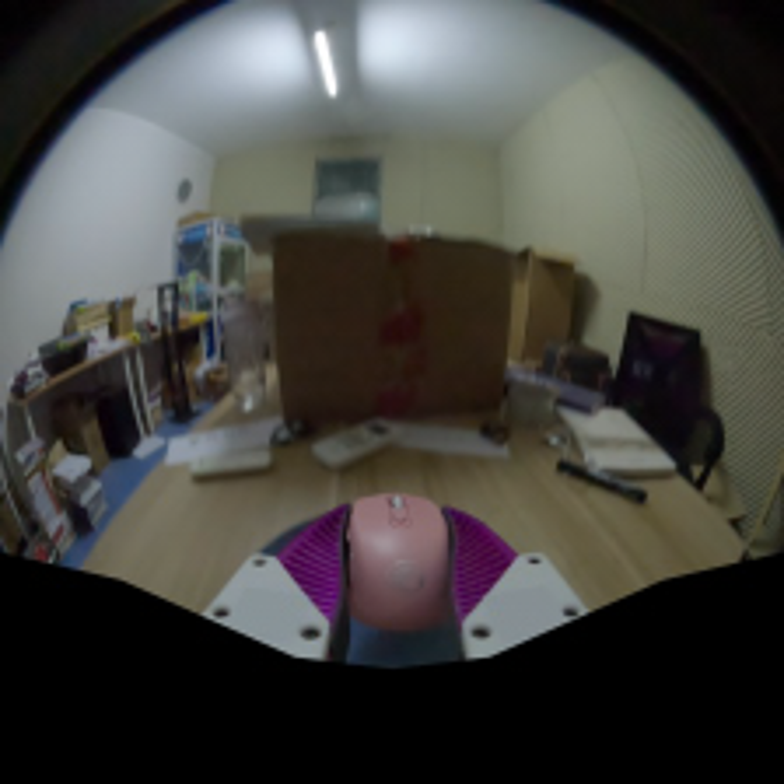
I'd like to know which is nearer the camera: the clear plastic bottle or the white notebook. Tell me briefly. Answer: Pretty sure it's the white notebook.
